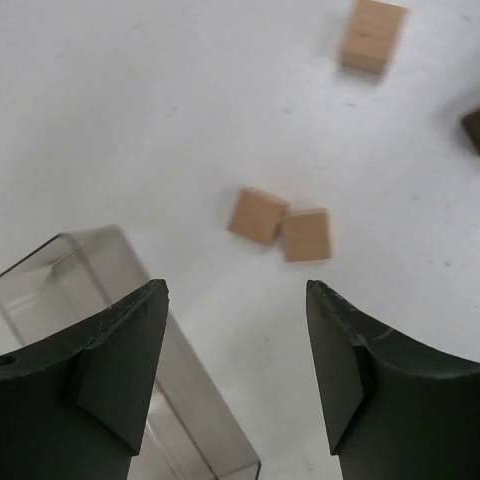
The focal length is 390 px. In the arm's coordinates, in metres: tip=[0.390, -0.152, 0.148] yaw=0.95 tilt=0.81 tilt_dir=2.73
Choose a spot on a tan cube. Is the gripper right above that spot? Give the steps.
Tan cube: pixel (304, 229)
Going straight down, the gripper lands at: (281, 249)
Error right in the picture ≈ 0.018 m
Error up in the picture ≈ 0.016 m
Picture right, in the arm's axes = (cos(yaw), sin(yaw)) = (cos(0.95), sin(0.95)) = (0.582, 0.813)
Picture up, in the arm's axes = (-sin(yaw), cos(yaw)) = (-0.813, 0.582)
Move = error right × picture right + error up × picture up = 0.018 × (0.582, 0.813) + 0.016 × (-0.813, 0.582) = (-0.003, 0.024) m
New position = tip + move = (0.390, -0.152) + (-0.003, 0.024) = (0.387, -0.128) m
Length of the move = √((-0.003)² + 0.024²) = 0.024 m
Lined up (within 0.02 m)? 0.024 ≥ 0.02, so no
